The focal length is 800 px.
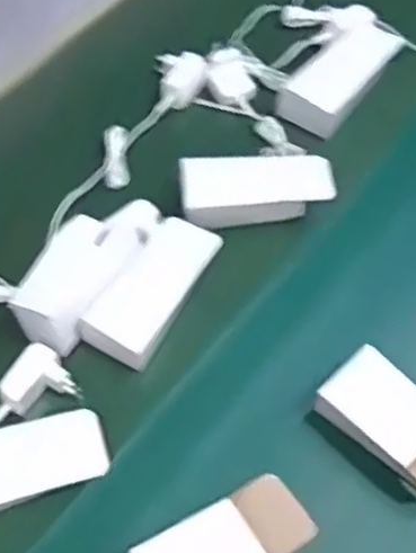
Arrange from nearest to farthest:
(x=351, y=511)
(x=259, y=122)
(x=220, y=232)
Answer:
(x=351, y=511), (x=220, y=232), (x=259, y=122)

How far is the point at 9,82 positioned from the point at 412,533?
0.663 meters

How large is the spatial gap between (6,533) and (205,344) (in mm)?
254

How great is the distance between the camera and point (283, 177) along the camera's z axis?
2.676 feet

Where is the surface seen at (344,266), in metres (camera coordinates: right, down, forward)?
(0.131, -0.010, 0.811)

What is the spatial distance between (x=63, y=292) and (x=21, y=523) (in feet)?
0.684

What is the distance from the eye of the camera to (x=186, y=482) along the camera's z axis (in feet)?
2.255

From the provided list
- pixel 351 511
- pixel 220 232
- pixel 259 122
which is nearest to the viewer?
pixel 351 511

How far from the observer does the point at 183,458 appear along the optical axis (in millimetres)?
696

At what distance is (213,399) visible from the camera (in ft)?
2.393

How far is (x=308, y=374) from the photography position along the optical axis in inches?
29.54

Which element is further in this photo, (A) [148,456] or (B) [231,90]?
(B) [231,90]

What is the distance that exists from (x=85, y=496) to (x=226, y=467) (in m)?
0.123

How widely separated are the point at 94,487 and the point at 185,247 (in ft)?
0.794

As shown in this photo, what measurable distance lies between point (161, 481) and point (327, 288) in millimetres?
252

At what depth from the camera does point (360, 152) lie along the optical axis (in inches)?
34.33

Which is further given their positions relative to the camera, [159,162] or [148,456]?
[159,162]

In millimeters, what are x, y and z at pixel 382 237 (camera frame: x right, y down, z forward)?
(171, -39, 825)

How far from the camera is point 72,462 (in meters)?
0.653

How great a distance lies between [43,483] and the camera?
0.642 metres

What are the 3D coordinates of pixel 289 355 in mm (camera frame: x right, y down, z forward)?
(73, 73, 760)

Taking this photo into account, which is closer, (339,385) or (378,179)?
(339,385)

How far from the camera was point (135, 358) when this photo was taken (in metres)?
0.758
